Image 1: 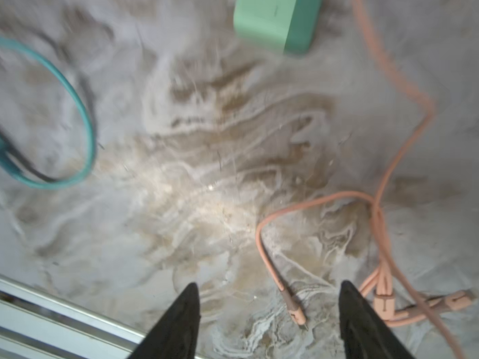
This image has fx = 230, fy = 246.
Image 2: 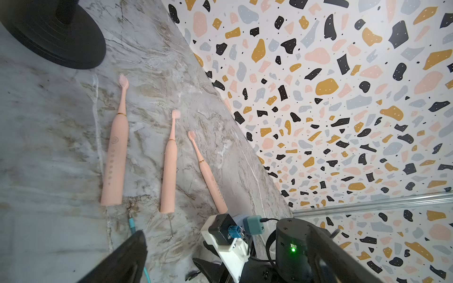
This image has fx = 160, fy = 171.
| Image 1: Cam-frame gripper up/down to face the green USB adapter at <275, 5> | up |
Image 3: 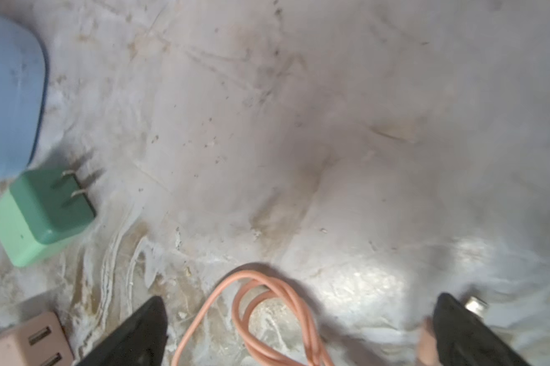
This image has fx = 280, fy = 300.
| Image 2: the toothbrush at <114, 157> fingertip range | 21.5 centimeters |
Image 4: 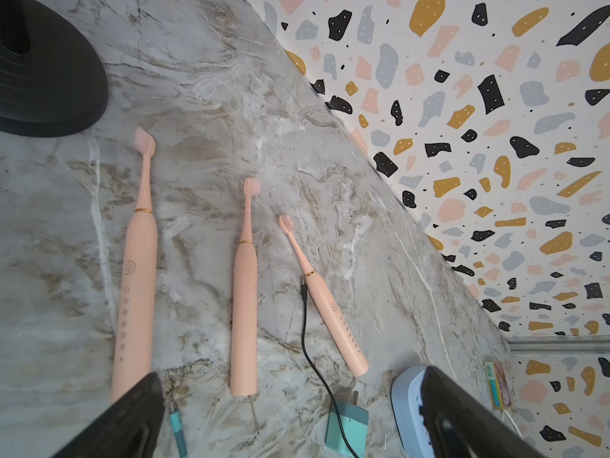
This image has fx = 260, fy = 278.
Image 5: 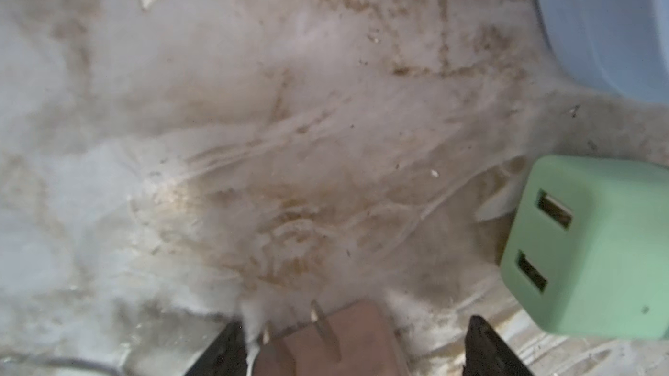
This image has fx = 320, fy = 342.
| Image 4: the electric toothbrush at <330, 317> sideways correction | right 5.2 centimeters |
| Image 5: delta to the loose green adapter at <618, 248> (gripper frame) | right 6.0 centimeters, up 3.8 centimeters, back 0.7 centimeters |
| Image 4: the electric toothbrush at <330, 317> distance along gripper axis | 17.7 centimeters |
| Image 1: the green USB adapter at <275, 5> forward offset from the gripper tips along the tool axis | 8.4 centimeters |
